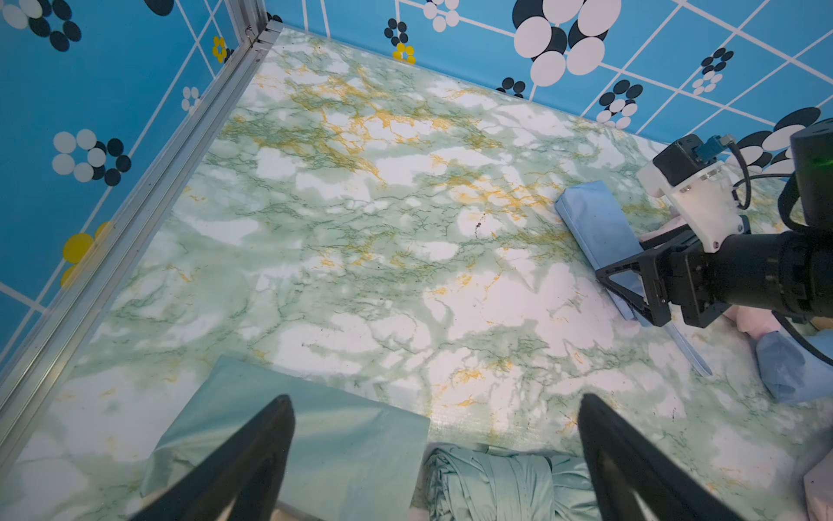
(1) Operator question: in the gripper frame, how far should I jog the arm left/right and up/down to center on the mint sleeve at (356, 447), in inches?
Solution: The in-plane displacement from the gripper axis to the mint sleeve at (356, 447) amounts to 2.1 inches left and 5.1 inches down.
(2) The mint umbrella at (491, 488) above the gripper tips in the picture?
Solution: No.
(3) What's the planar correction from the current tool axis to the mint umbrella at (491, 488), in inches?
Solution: Jog 1.8 inches right and 6.5 inches down.
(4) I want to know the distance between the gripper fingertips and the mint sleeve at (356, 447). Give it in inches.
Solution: Around 6.0 inches, I'd say.
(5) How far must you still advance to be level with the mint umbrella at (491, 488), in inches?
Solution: Roughly 2.2 inches.
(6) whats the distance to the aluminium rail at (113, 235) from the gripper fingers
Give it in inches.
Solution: The gap is 15.8 inches.
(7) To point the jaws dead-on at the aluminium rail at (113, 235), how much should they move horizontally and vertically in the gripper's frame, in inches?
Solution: Move the gripper 13.2 inches left and 1.7 inches down.
